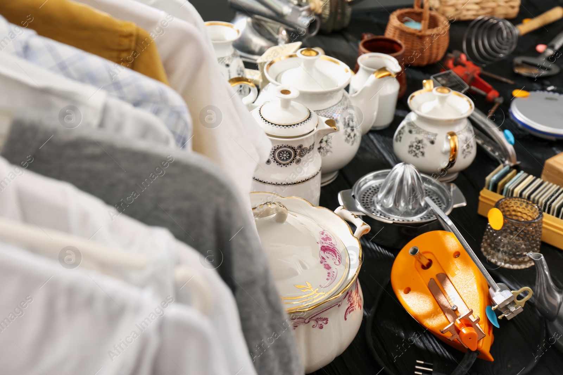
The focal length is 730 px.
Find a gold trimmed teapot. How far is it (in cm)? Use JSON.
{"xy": [291, 147], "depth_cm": 86.9}
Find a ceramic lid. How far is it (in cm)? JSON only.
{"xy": [305, 250], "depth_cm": 73.9}
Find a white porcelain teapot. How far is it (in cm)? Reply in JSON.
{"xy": [329, 100], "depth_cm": 96.1}
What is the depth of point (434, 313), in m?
0.784
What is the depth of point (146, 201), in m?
0.529
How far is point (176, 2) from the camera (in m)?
0.657
